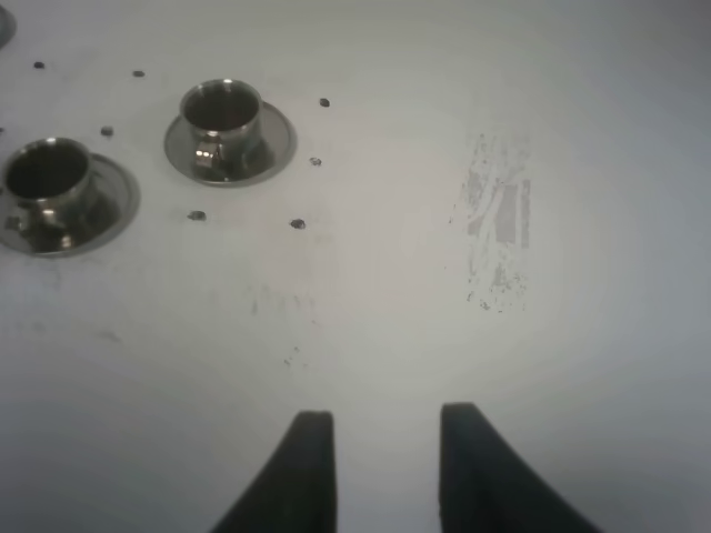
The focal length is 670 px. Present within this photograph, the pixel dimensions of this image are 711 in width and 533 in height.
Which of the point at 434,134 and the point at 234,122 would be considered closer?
the point at 234,122

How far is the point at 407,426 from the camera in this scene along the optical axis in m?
0.369

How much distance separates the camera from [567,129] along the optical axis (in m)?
0.515

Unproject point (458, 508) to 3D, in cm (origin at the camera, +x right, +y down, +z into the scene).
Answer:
(1.6, 3.6, 10.2)

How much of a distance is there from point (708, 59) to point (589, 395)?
352 millimetres

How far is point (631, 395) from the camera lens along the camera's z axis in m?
0.382

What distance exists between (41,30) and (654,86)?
1.707ft

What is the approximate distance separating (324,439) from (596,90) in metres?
0.512

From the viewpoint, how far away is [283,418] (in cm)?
37.2

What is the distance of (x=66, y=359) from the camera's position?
393 millimetres

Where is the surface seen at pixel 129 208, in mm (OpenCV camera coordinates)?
(-154, -43, 462)

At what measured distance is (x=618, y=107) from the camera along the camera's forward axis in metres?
0.530

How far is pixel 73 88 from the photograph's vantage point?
541 mm

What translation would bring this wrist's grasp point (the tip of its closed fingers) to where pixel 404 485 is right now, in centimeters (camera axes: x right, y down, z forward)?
(2.2, 8.1, 23.0)

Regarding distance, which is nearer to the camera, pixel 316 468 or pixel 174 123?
pixel 316 468

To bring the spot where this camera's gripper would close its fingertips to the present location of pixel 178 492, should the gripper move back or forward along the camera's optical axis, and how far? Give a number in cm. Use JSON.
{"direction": "forward", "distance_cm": 22.8}

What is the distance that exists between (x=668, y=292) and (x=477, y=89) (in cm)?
22.3

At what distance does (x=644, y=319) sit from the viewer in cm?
41.2

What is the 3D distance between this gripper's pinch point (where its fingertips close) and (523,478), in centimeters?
3.4

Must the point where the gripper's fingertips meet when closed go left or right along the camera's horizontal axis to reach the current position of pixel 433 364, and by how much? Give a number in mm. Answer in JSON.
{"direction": "right", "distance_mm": 43}

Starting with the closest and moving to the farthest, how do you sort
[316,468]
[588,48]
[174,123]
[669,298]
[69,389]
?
[316,468]
[69,389]
[669,298]
[174,123]
[588,48]

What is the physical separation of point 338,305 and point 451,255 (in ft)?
0.276

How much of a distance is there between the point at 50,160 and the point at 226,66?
17.8cm

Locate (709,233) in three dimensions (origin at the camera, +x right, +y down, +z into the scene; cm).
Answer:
(23.9, -2.5, 45.3)

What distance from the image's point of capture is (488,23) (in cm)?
59.9

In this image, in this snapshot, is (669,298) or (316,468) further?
(669,298)

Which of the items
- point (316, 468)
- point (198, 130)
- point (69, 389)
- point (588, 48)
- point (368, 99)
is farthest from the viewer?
point (588, 48)
